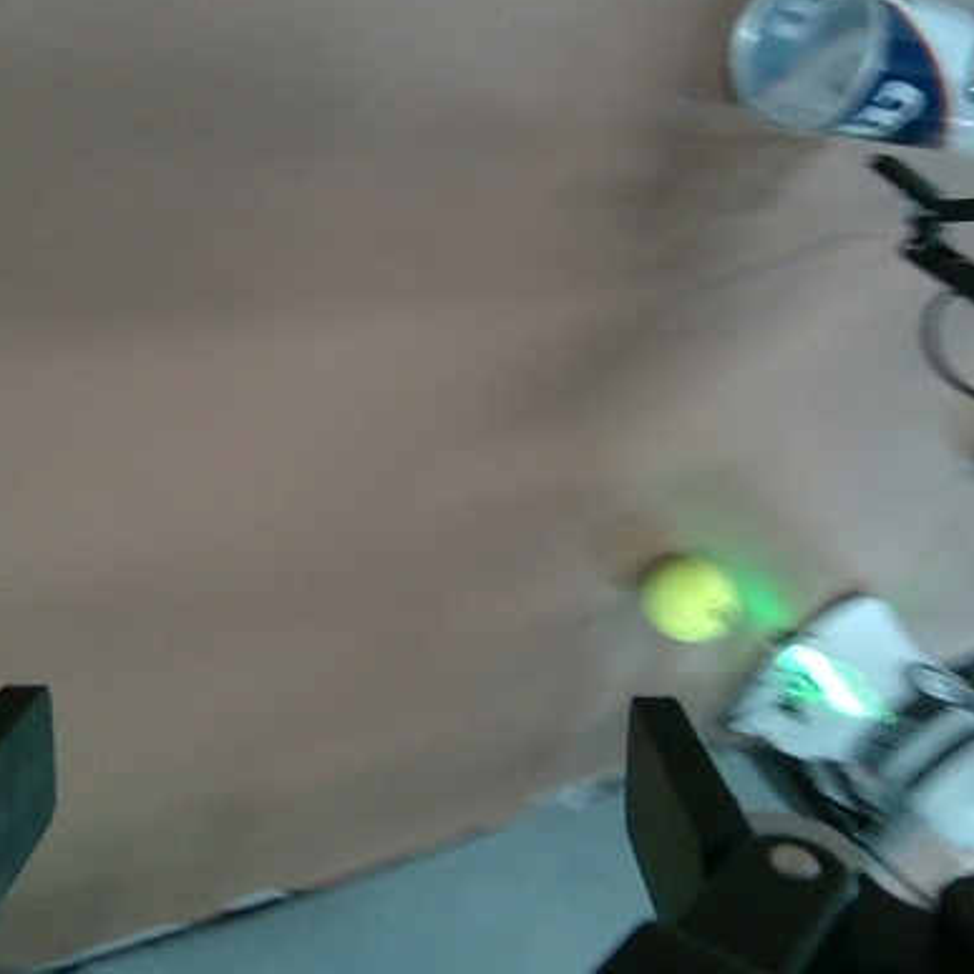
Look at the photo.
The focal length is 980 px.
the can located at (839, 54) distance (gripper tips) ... 40.3 cm
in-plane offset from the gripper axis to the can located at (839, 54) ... 20.7 cm to the right / 18.5 cm up
